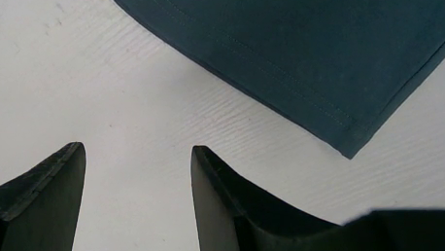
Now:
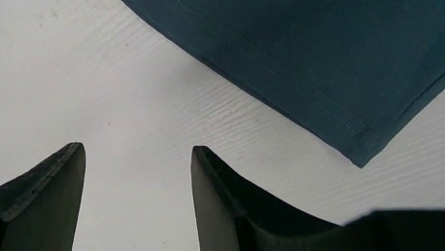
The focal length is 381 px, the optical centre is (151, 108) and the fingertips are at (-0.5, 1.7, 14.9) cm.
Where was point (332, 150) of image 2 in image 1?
[322, 143]
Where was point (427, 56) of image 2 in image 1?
[405, 53]
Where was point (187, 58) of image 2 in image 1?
[184, 61]
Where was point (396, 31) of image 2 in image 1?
[376, 30]
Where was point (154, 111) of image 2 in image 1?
[154, 112]
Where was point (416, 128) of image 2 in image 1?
[398, 121]
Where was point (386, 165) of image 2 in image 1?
[372, 159]
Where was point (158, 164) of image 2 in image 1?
[157, 164]
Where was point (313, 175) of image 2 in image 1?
[304, 169]
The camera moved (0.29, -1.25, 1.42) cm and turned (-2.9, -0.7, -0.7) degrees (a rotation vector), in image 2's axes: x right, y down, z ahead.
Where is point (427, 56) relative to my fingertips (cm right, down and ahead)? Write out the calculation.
Same point in image 1: (405, 53)
Lens distortion: small
Corrected for the turn = (405, 53) rotated by (2.9, 0.7, 0.7) degrees = (415, 36)
Disparity in y = 36 - 56 = -20 px
Pixels from centre = 36 - 108 = -72 px
Depth = (focal length * move down - pixels from centre * move ahead) / disparity = (381 * (-1.25) - (-72) * 1.42) / (-20) = (-476.25 - (-102.24)) / (-20) = -374.01 / (-20) = 18.7 cm
Right of the camera ~ 13.8 cm
Down from the camera ~ -2.6 cm
Offset = (right, down, depth) - fingertips = (13.8, -2.6, 18.7) - (-0.5, 1.7, 14.9) = (14.3, -4.3, 3.8) cm
Between the fingers? no
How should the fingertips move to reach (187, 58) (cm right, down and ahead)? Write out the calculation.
Same point in image 1: (184, 61)
Lens distortion: small
Corrected for the turn = (184, 61) rotated by (2.9, 0.7, 0.7) degrees = (190, 42)
Disparity in y = 42 - 58 = -16 px
Pixels from centre = 42 - 108 = -66 px
Depth = (focal length * move down - pixels from centre * move ahead) / disparity = (381 * (-1.25) - (-66) * 1.42) / (-16) = (-476.25 - (-93.72)) / (-16) = -382.53 / (-16) = 23.9 cm
Right of the camera = (x - centre x) * depth / focal length = (187 - 151) * 23.9 / 381 = 2.3 cm
Down from the camera = (y - centre y) * depth / focal length = (58 - 108) * 23.9 / 381 = -3.1 cm
Offset = (right, down, depth) - fingertips = (2.3, -3.1, 23.9) - (-0.5, 1.7, 14.9) = (2.8, -4.8, 9.0) cm
Between the fingers? no
